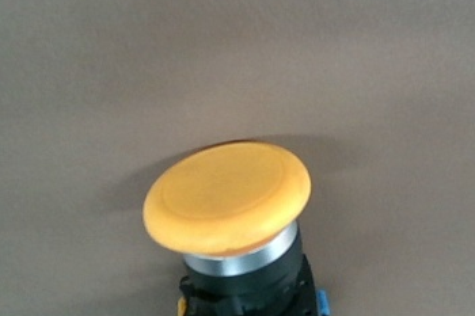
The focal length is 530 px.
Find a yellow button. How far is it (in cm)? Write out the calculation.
Position in the image: (225, 200)
Opposite edges: (145, 198), (307, 198)
Apparent span = 307 - 145 = 162 px
Actual span ~ 3.7 cm
Distance from the camera = focal length * actual span / apparent span = 530 * 3.7 / 162 = 12.1 cm
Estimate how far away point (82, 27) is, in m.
0.117
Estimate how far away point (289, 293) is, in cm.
13.2
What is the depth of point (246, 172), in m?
0.125
